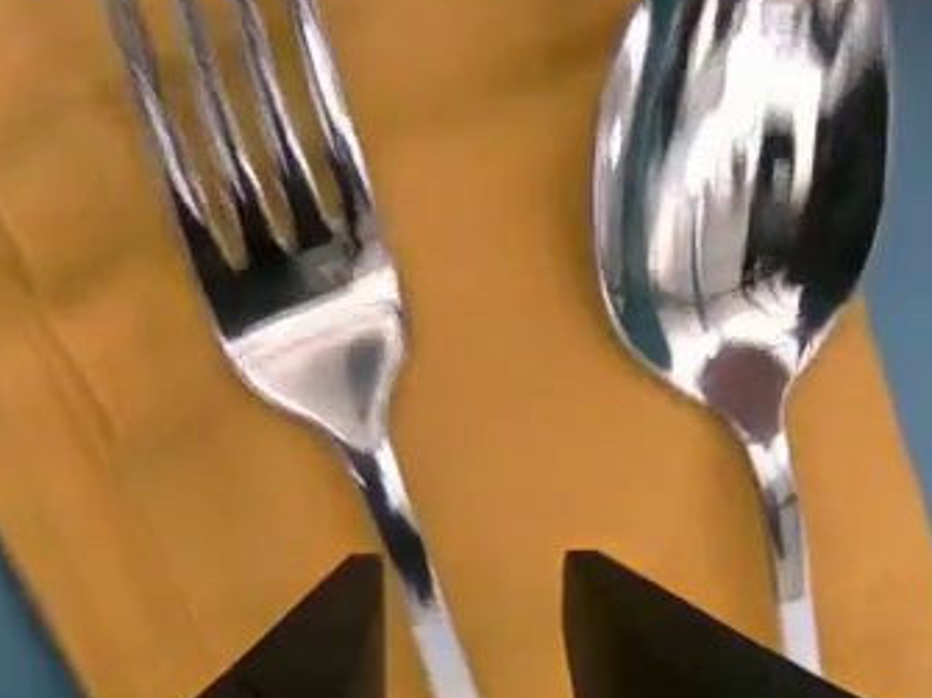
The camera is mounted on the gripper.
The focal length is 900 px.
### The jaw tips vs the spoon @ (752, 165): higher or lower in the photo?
lower

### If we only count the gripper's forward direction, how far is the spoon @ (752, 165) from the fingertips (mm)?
25 millimetres

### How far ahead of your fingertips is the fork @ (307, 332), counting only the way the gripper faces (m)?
0.02 metres

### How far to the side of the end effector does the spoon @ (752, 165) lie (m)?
0.04 metres to the right

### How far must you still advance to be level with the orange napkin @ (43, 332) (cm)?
2 centimetres

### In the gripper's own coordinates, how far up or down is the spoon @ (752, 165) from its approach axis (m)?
0.05 metres up

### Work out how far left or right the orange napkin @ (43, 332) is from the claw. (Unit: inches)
2 inches to the left

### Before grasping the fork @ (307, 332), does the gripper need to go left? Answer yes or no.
yes

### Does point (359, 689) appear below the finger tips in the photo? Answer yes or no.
yes

